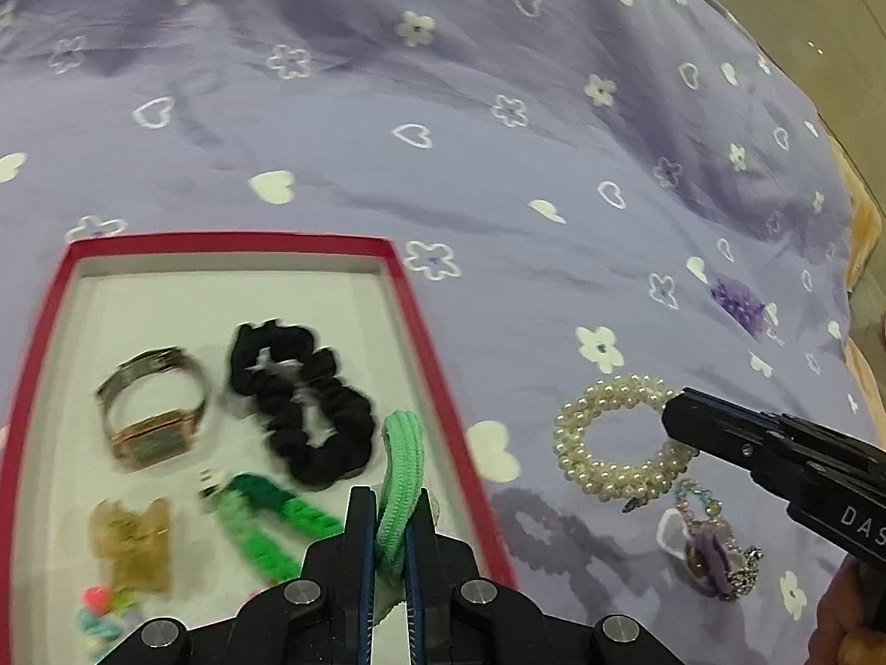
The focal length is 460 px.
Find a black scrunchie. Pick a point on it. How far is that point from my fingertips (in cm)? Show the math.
Where the fingertips would meet: pixel (385, 506), depth ~ 13.1 cm
Black scrunchie: pixel (342, 455), depth ~ 21.6 cm
Ahead = object depth - fingertip depth = 21.6 - 13.1 = 8.5 cm
Right of the fingertips ~ -2.0 cm
Down from the fingertips ~ -0.2 cm
Straight-line distance = sqrt(ahead**2 + right**2 + down**2) = sqrt(8.5**2 + (-2.0)**2 + (-0.2)**2) = 8.7 cm
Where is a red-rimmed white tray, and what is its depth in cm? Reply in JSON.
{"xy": [121, 296], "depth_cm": 24.7}
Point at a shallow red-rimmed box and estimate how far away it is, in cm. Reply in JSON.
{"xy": [234, 251], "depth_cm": 27.5}
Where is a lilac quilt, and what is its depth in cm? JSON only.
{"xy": [459, 76], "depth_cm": 41.9}
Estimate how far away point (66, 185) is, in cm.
27.3
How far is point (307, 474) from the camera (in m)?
0.206
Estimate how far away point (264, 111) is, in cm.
35.4
